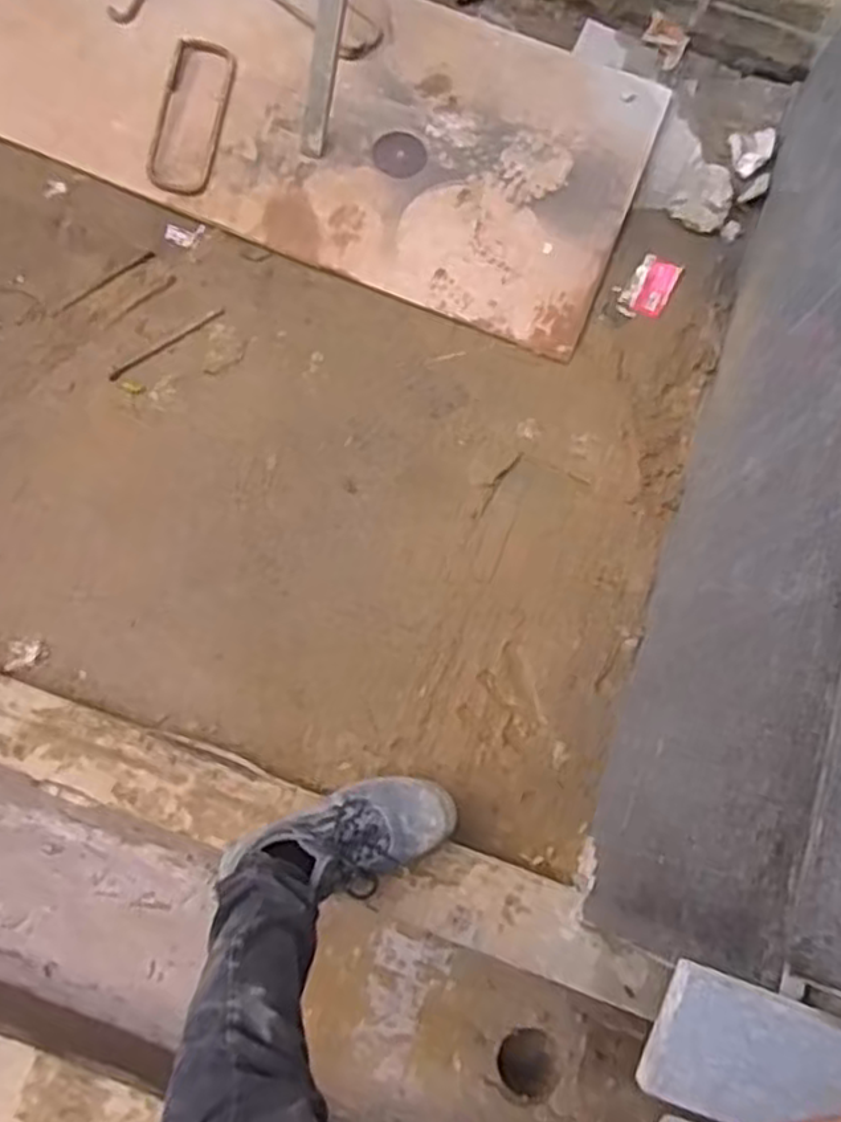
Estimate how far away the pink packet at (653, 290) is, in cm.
147.4
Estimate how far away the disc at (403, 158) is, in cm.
152.9
